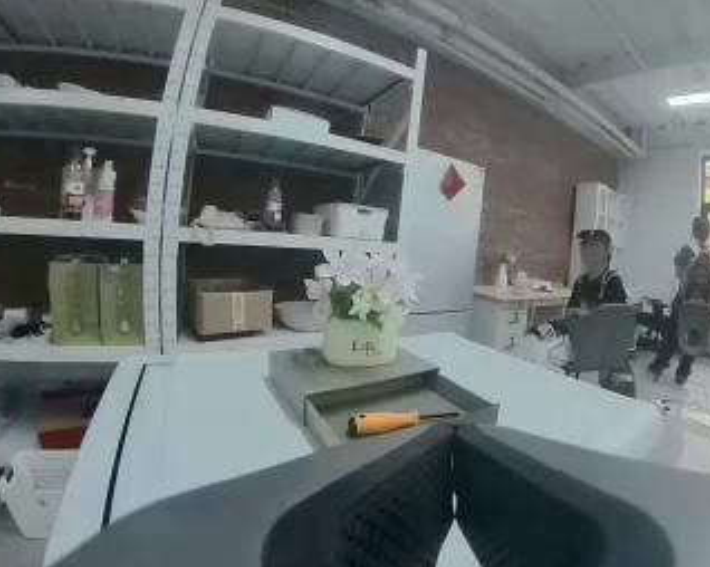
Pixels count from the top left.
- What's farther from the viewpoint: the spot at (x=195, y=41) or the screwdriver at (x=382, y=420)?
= spot at (x=195, y=41)
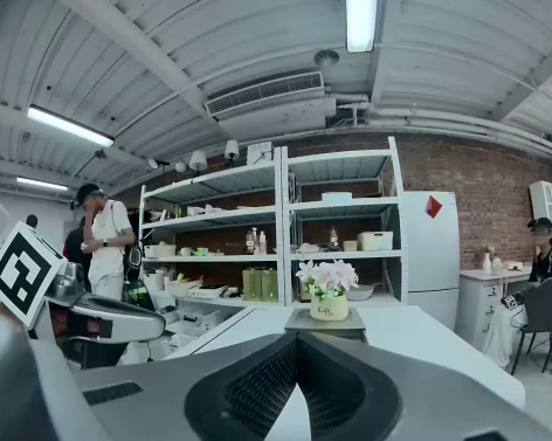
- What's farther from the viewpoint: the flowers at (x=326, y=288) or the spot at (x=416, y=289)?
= spot at (x=416, y=289)
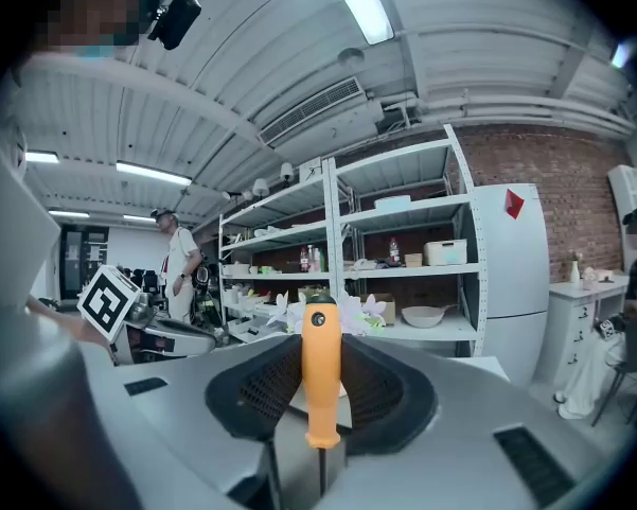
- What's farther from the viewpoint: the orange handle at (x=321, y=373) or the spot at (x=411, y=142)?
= spot at (x=411, y=142)
